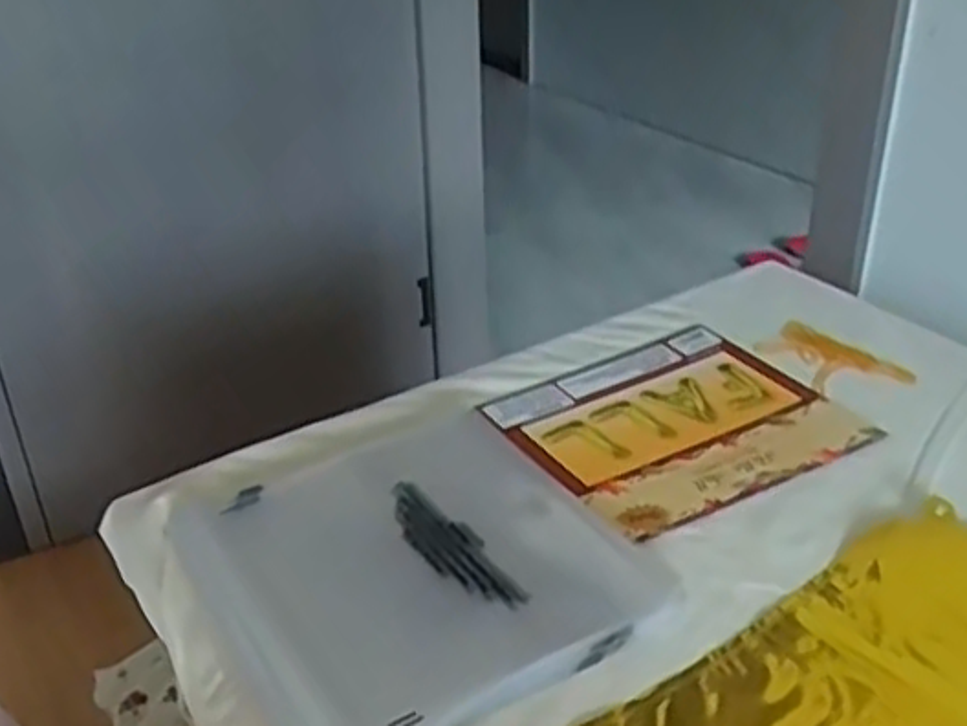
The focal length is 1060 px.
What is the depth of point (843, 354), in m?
0.728
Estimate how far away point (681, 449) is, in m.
0.678
